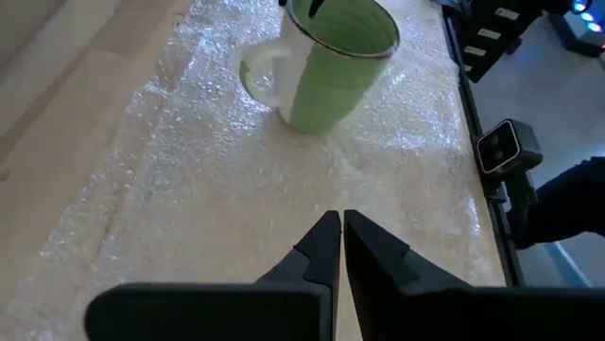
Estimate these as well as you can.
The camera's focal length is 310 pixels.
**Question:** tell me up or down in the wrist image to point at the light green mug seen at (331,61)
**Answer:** Up

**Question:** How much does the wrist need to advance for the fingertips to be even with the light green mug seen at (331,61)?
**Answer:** 4.6 inches

